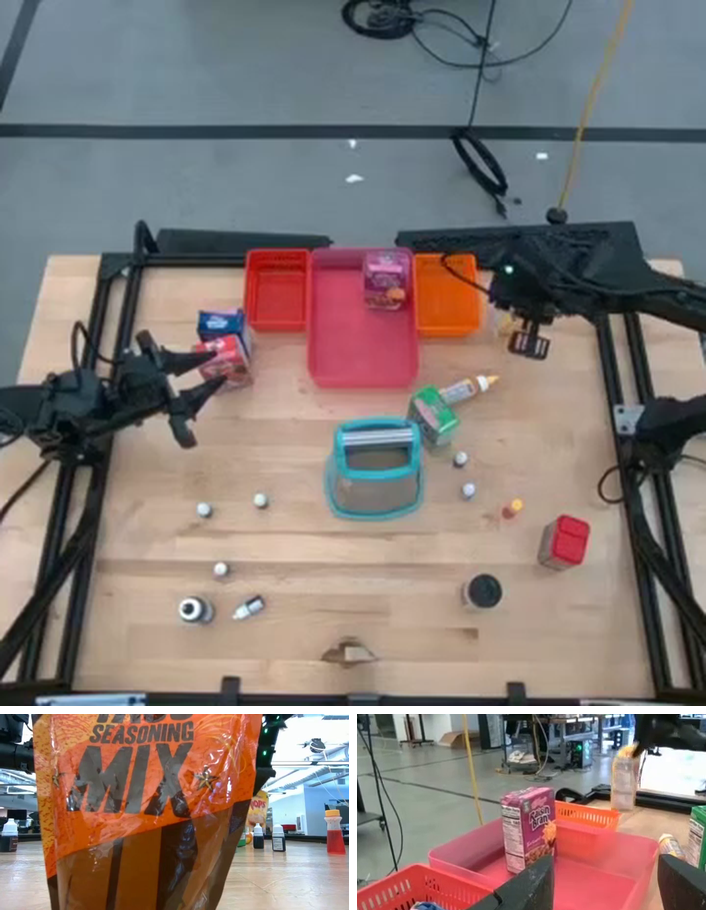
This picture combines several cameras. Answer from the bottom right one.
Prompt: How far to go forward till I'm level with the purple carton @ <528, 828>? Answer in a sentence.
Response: That'd be 27 cm.

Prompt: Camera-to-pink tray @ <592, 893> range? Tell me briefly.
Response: Roughly 41 cm.

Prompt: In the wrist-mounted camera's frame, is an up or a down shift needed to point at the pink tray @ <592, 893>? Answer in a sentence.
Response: Shift down, then it points at the pink tray @ <592, 893>.

